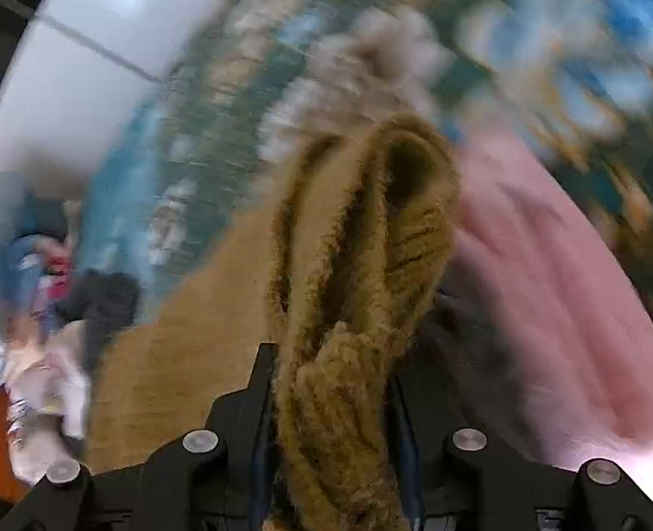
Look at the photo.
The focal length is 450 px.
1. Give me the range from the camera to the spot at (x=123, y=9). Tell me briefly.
Maybe 4.6 ft.
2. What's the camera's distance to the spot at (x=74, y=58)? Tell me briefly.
The depth is 4.9 ft.
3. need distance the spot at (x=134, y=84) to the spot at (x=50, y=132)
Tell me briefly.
About 1.5 ft.
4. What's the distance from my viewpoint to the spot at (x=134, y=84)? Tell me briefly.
That's 5.3 ft.
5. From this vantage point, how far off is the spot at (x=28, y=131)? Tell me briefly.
Depth: 5.4 ft.
